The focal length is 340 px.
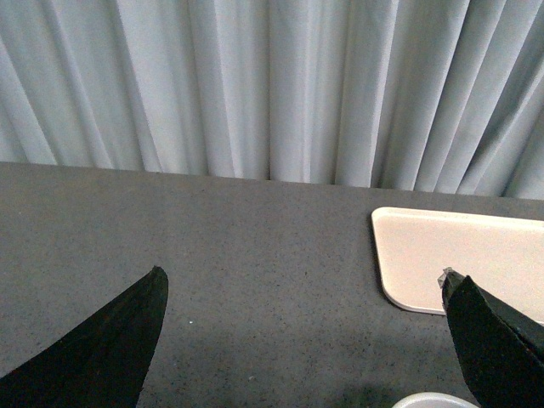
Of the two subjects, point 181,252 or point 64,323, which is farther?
point 181,252

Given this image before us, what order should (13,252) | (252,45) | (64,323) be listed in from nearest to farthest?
1. (64,323)
2. (13,252)
3. (252,45)

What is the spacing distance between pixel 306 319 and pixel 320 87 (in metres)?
0.40

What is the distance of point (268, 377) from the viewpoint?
0.33 metres

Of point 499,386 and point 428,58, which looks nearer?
point 499,386

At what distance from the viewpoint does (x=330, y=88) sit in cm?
59.8

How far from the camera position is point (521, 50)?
1.643ft

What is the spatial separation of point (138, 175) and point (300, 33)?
1.428ft

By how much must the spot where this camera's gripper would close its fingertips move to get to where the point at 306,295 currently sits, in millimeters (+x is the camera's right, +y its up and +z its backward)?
(34, -86, -320)

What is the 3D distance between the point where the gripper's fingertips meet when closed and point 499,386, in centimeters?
5.3

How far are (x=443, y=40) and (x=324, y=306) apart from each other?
0.42 metres

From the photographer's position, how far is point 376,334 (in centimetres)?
37.3

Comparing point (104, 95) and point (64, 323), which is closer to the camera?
point (64, 323)

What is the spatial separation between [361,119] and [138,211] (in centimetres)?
42.1

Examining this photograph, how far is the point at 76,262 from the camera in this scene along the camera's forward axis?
1.556 feet

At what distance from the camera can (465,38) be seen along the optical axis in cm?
49.0

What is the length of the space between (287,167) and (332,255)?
24.1 cm

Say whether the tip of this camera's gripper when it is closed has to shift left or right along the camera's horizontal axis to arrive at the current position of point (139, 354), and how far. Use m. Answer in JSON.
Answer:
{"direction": "left", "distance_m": 0.042}

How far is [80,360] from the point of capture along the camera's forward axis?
6.4 cm

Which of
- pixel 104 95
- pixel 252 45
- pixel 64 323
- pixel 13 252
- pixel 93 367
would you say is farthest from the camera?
pixel 104 95

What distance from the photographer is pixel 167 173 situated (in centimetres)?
73.1

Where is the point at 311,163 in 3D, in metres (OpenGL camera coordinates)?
(0.080, 0.091, -0.681)

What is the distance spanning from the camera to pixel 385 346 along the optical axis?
36.0 cm

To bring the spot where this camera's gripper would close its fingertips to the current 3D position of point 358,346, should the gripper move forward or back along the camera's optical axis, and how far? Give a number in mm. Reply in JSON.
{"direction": "forward", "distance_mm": 258}

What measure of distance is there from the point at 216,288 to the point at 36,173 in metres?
0.56

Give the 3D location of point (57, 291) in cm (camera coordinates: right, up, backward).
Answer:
(-27.1, -10.4, -42.5)

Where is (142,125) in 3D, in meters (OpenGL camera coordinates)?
(-0.248, 0.160, -0.648)
